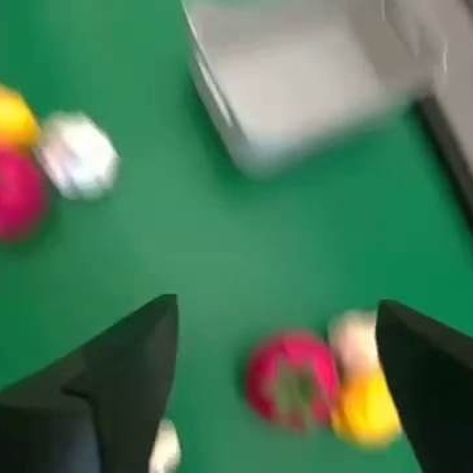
**Of right or left, which half of the picture contains the lemon at (364, 407)?**
Right.

**With sorted(objs, key=lambda o: o.x), would the garlic bulb at (351, 334) appear before or after a detection at the image's centre column?**
After.

**Which way should the wrist camera pan, left or right, to bring the garlic bulb at (351, 334) to the middle of the image?**
Right.

**Sweeping a ruler's edge top-to-bottom across the picture, which object does it meet first, the lemon at (364, 407) or the garlic bulb at (351, 334)?**
The garlic bulb.

**To reach the lemon at (364, 407) from the image centre, should the gripper move away from or towards the image's right edge?**
Towards.

